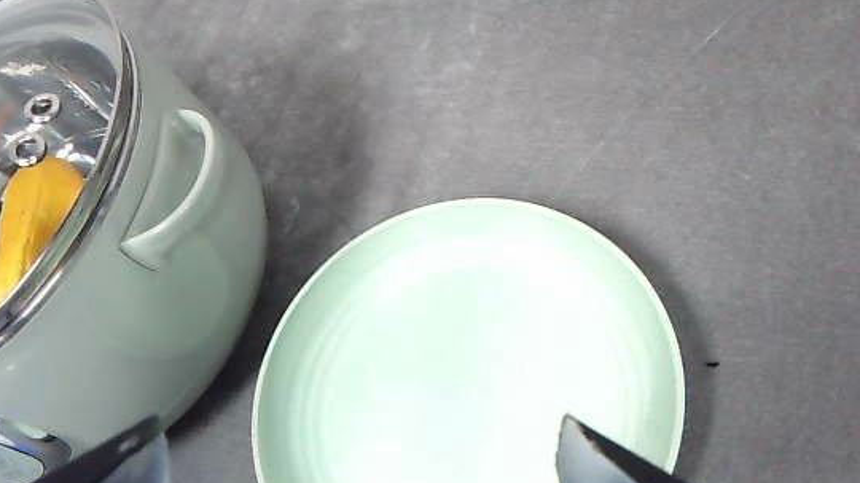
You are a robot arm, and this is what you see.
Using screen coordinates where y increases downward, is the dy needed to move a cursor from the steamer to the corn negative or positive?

negative

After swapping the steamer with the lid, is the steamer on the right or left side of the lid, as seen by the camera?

left

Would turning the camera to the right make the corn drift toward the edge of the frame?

yes

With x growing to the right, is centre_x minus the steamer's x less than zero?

no

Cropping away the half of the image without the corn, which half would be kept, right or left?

left

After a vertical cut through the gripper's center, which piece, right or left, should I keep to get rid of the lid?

right

